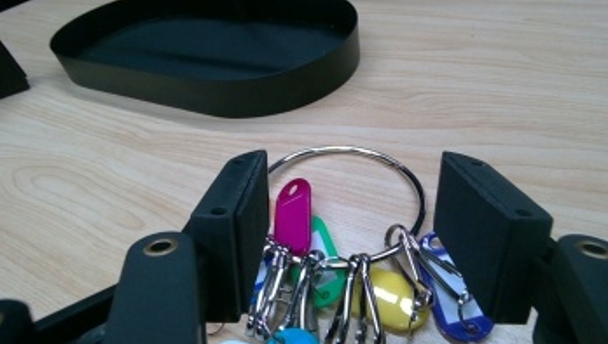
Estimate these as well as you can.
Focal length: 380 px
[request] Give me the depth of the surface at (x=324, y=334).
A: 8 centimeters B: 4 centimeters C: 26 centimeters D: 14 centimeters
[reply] D
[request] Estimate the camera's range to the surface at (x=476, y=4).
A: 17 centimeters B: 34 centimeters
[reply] B
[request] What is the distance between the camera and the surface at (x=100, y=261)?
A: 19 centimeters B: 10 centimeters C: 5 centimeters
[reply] A
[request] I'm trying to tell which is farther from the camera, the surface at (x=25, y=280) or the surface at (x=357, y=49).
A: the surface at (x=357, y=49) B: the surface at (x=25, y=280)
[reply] A
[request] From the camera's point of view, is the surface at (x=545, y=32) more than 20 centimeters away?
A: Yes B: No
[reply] A
